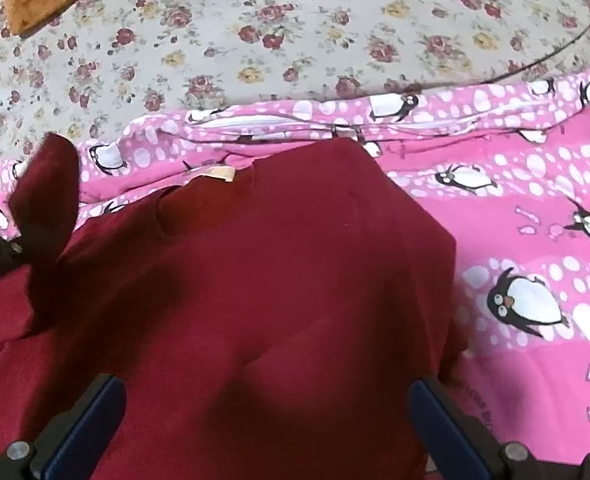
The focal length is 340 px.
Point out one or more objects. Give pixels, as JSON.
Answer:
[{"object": "pink penguin-print blanket", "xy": [587, 243]}]

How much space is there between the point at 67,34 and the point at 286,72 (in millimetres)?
323

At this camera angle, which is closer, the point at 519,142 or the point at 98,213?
the point at 519,142

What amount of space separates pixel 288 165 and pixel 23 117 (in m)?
0.46

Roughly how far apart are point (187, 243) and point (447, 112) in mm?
268

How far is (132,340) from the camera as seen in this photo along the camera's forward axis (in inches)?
8.28

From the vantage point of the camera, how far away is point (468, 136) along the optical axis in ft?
0.97

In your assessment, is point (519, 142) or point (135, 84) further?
point (135, 84)

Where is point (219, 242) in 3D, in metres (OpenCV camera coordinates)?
(-0.060, 0.002, 0.265)

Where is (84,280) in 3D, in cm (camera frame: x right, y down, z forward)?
(-18.6, 3.2, 26.1)

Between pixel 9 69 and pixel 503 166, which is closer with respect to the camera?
pixel 503 166

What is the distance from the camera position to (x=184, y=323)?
0.21m

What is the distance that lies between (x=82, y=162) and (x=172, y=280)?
0.25 meters

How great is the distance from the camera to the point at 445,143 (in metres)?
0.30

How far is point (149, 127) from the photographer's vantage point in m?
0.33

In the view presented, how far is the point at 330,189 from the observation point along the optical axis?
0.26 m

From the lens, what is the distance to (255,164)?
1.061 feet

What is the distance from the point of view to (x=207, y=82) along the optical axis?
33.5cm
